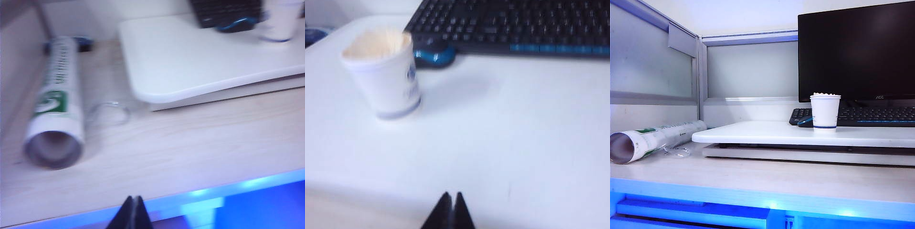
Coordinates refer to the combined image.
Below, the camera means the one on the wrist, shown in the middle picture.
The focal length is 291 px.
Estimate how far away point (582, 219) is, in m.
0.22
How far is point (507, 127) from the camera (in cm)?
31.3
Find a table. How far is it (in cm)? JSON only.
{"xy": [543, 141], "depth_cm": 28.9}
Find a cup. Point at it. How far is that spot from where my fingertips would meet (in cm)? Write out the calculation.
Where the fingertips would meet: at (454, 196), depth ≈ 9.6 cm
Cup: at (384, 74), depth ≈ 29.7 cm
Forward = object depth - fingertip depth = 29.7 - 9.6 = 20.1 cm
Right of the fingertips ≈ -9.0 cm
Down from the fingertips ≈ -4.6 cm
Total distance = √(forward² + right² + down²) = √(20.1² + (-9.0)² + (-4.6)²) = 22.5 cm
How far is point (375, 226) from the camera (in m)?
0.31
